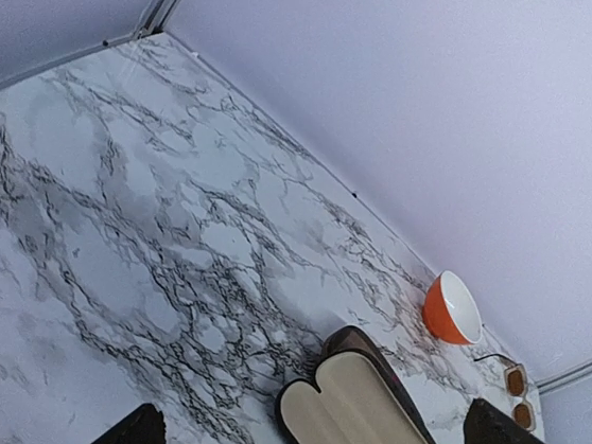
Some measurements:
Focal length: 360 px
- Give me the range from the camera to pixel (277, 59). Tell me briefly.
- I'd estimate 499 mm.
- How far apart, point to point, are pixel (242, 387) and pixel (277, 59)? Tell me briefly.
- Roughly 443 mm.
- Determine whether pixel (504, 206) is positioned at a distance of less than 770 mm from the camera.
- yes
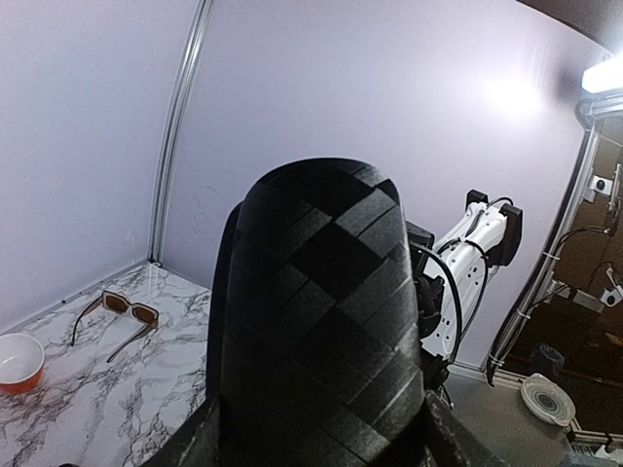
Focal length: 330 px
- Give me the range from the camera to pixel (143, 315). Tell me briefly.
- I'd estimate 612 mm.
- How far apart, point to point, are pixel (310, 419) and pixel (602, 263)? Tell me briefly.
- Roughly 969 mm.
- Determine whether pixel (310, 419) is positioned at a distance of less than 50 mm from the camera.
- no
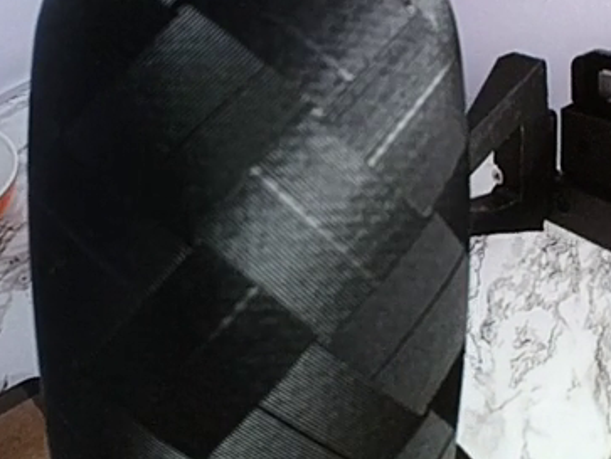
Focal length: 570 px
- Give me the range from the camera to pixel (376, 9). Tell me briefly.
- I'd estimate 67 mm.
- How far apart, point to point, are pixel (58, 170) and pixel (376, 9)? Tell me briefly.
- Roughly 44 mm.
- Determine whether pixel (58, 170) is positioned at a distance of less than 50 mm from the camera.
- no
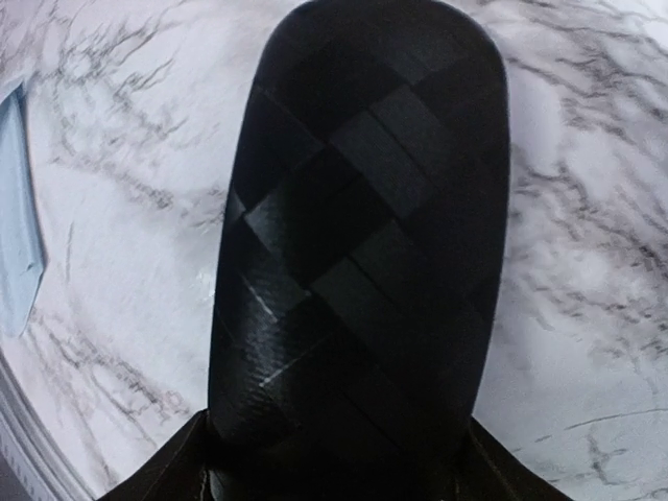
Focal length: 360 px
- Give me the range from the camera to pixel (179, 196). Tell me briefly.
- I'd estimate 122 mm.
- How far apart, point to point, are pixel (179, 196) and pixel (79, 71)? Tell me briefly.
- Roughly 113 mm.
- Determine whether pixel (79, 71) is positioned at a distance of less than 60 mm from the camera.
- no
